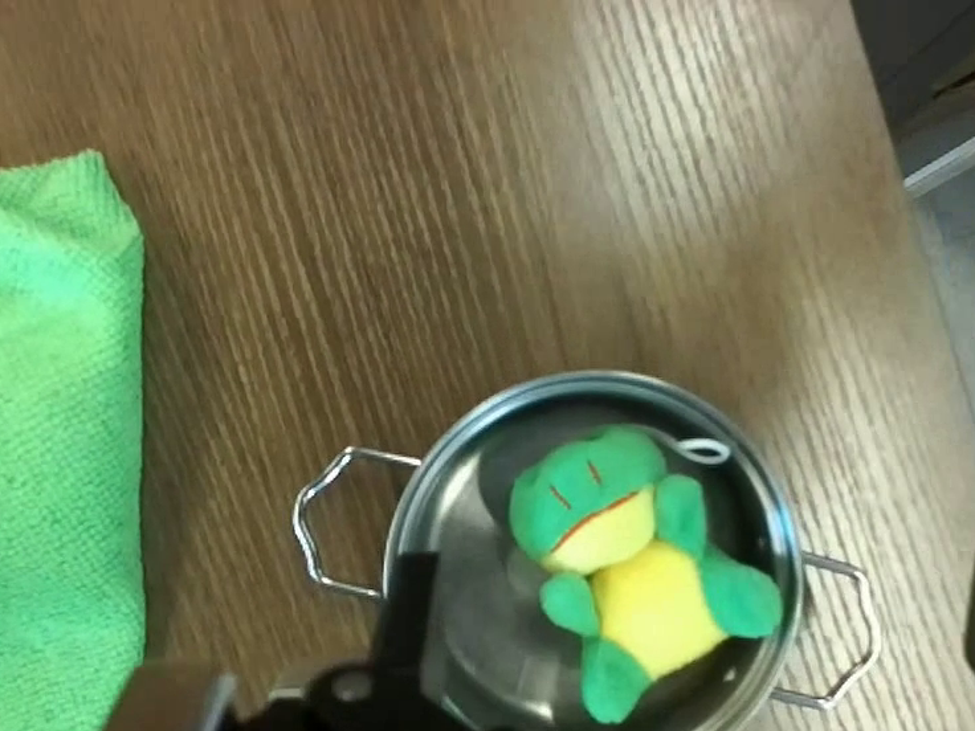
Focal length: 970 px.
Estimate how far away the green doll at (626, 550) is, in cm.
23.9
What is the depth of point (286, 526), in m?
0.26
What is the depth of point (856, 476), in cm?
27.1
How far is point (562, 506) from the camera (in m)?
0.23
